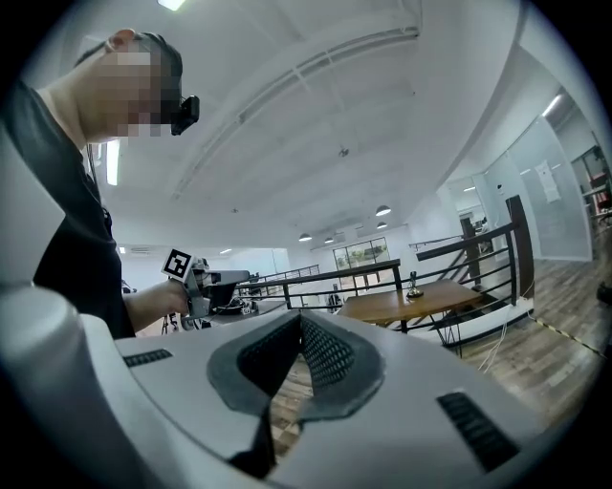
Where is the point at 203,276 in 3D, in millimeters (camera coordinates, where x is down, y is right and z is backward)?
(73, -220, -269)

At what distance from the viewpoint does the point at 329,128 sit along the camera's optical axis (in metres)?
2.657

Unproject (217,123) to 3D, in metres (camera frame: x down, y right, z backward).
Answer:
(-1.950, -1.439, -1.742)

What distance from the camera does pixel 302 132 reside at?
2.661 metres

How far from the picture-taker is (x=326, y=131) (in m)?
2.726

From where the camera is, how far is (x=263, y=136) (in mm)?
2542

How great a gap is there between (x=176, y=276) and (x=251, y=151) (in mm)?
3490

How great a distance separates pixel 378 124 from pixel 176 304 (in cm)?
425.4

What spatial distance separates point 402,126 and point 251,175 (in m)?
4.172

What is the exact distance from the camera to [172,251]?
0.249 meters

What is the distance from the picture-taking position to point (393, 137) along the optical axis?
301.0 centimetres

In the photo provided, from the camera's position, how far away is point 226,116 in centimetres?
168.6

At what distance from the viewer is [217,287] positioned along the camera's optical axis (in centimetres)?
29.5

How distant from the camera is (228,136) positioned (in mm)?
2025

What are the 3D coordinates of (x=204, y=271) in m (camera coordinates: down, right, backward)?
(0.064, -0.220, -0.273)
